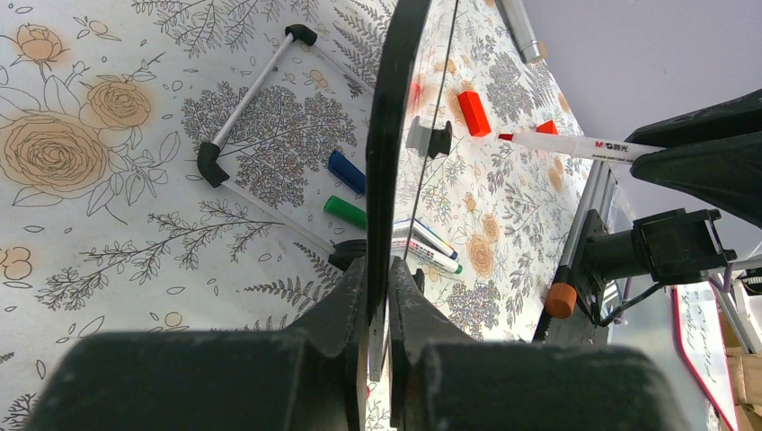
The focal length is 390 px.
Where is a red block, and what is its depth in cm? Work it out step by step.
Position in the image: (469, 101)
Edge pixels: (466, 92), (482, 136)
Size in pixels = √((482 - 466)² + (136 - 92)²) = 47 px
True size ≈ 5.2 cm
Distance from the camera = focal length × true size / size in pixels = 390 × 5.2 / 47 = 43.1 cm
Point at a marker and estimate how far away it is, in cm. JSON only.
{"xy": [594, 148], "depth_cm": 18.2}
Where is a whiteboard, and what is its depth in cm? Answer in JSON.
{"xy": [696, 319], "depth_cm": 87.2}
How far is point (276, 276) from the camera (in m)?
0.229
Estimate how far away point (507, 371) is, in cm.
3.2
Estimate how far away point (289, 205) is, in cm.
24.9
